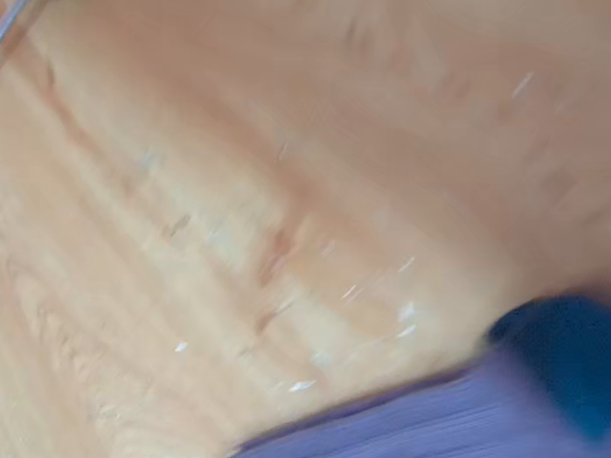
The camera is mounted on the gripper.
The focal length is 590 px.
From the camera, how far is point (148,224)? It's about 30.8 cm away.
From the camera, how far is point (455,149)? It's about 24.8 cm away.
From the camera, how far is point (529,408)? It's about 19.7 cm away.
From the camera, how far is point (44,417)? It's about 30.0 cm away.
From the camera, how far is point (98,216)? It's about 32.6 cm away.
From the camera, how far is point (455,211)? It's about 24.1 cm away.
